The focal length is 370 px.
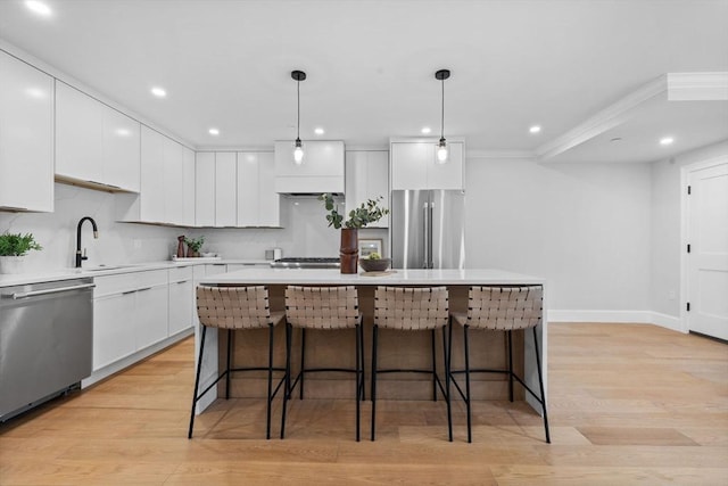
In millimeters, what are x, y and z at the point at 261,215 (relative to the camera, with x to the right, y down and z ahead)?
(-1444, -383, 5254)

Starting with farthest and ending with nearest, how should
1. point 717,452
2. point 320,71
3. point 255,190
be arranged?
point 255,190 → point 320,71 → point 717,452

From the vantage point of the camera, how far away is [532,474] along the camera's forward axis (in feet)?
6.33

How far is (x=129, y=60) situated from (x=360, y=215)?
208 centimetres

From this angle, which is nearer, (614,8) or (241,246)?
(614,8)

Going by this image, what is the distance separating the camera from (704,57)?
8.98 feet

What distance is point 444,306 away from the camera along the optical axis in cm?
235

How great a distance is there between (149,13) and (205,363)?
7.48ft

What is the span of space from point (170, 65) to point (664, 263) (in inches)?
250

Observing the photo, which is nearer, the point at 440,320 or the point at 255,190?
the point at 440,320

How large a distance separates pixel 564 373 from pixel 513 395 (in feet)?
2.94

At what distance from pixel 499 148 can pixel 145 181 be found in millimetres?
4589

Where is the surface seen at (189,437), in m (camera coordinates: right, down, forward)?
(-1.06, 1.18, 2.28)

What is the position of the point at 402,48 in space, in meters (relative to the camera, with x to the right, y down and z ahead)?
(0.27, -1.37, 2.63)

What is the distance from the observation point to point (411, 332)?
277 centimetres

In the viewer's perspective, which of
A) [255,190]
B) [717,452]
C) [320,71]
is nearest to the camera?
[717,452]

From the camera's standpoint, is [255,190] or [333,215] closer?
[333,215]

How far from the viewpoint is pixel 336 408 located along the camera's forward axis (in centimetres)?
266

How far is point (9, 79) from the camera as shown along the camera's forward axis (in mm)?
2566

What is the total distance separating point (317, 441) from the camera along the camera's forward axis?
2.24 metres

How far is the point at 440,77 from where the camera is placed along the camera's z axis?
3039mm

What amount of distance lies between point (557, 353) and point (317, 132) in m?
3.71

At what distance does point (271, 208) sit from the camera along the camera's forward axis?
5.22 m
